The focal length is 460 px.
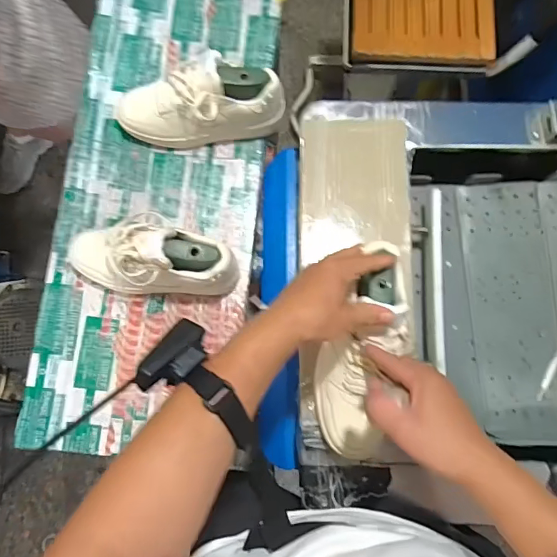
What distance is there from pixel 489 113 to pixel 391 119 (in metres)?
0.151

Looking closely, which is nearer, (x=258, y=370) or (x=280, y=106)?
(x=258, y=370)

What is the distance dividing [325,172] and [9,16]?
1.809 feet

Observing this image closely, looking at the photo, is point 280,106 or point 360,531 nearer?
point 360,531

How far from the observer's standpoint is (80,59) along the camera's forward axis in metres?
0.861

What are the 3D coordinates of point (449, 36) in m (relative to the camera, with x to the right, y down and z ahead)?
(0.325, -0.461, 0.883)

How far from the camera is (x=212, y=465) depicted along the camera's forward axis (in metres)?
0.363

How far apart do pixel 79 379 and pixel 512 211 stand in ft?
2.346

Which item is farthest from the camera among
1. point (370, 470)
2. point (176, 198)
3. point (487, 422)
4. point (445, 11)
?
point (445, 11)

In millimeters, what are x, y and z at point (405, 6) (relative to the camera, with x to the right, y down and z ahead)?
(245, -526, 897)

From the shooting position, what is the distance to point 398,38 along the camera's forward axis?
885mm

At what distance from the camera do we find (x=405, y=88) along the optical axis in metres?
1.006

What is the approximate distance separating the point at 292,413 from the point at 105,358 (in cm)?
29.7

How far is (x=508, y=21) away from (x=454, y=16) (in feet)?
0.851

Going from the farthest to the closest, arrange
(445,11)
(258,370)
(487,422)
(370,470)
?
1. (445,11)
2. (487,422)
3. (370,470)
4. (258,370)

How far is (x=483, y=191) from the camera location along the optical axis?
0.733m

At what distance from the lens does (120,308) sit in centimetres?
72.3

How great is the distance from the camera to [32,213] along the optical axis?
57.08 inches

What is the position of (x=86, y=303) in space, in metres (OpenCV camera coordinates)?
(-0.299, 0.039, 0.722)

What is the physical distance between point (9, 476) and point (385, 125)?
138.2 centimetres

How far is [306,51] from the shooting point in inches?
62.71

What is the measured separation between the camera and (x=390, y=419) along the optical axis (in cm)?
42.5

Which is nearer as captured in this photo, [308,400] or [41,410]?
[308,400]
